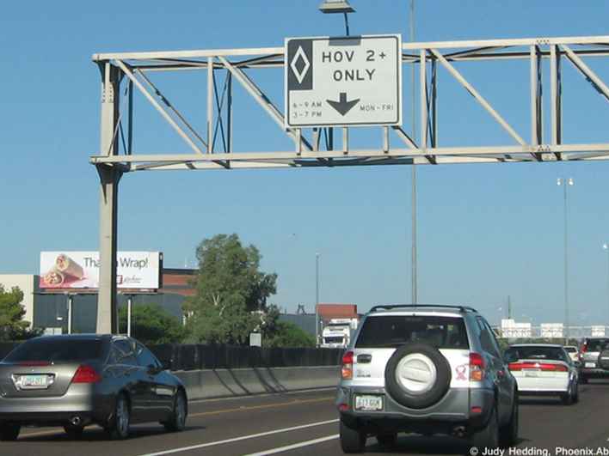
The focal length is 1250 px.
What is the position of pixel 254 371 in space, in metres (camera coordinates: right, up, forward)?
(-1.60, -4.57, 39.73)

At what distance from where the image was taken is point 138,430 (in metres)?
21.5

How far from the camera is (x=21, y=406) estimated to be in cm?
1838

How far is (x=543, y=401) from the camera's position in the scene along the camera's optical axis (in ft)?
109

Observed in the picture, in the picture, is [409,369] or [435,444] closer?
[409,369]

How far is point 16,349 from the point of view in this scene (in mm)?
19538

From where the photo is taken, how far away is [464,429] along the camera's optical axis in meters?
15.5

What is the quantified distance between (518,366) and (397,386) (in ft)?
55.5

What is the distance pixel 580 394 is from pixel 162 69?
1711 centimetres

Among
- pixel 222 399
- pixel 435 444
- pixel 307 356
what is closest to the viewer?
pixel 435 444

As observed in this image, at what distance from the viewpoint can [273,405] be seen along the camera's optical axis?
103 ft

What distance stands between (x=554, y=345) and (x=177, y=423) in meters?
14.3

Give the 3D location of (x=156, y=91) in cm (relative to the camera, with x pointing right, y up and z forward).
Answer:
(-355, 330, 3008)

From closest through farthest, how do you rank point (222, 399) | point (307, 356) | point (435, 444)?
point (435, 444), point (222, 399), point (307, 356)

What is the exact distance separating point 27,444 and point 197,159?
1196 centimetres

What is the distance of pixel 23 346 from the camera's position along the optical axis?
1949 centimetres

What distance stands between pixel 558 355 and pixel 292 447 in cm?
1611

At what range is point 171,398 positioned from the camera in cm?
2114

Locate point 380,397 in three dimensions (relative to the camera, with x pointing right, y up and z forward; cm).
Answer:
(95, -211, 1551)

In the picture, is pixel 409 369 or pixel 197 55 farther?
pixel 197 55

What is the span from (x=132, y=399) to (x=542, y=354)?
15.7 meters

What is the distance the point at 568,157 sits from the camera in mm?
28456

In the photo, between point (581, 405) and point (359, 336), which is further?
point (581, 405)
